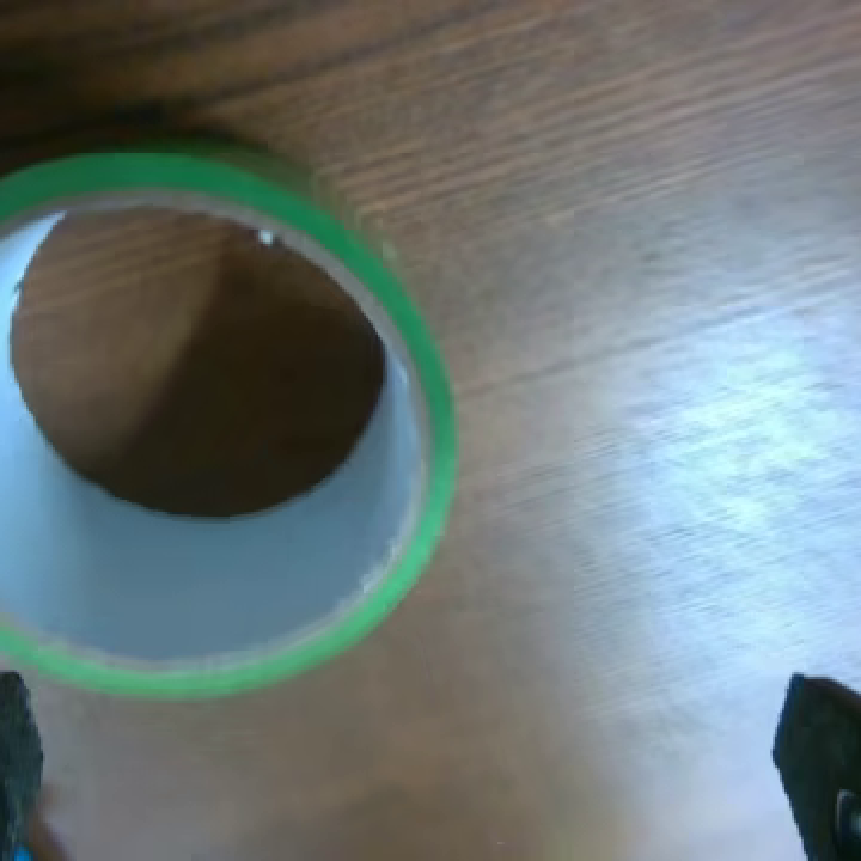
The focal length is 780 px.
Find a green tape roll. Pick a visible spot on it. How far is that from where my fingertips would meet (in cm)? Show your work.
Where the fingertips would meet: pixel (412, 712), depth ≈ 9.5 cm
Green tape roll: pixel (142, 601), depth ≈ 15.0 cm
Ahead = object depth − fingertip depth = 15.0 − 9.5 = 5.5 cm
Right of the fingertips ≈ -5.3 cm
Down from the fingertips ≈ -0.1 cm
Straight-line distance = √(ahead² + right² + down²) = √(5.5² + (-5.3)² + (-0.1)²) = 7.6 cm
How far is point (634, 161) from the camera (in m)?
0.163
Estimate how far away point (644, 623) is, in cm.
21.2
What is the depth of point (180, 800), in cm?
21.5
